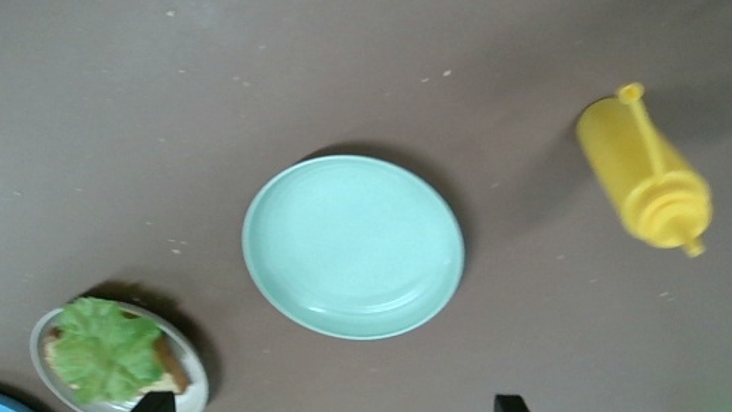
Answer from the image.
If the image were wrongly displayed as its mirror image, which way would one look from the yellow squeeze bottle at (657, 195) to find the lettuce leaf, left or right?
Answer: Right
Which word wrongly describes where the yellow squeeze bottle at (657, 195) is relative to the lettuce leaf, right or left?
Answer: Left
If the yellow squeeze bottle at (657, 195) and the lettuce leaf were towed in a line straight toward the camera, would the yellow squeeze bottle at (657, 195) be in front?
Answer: Yes
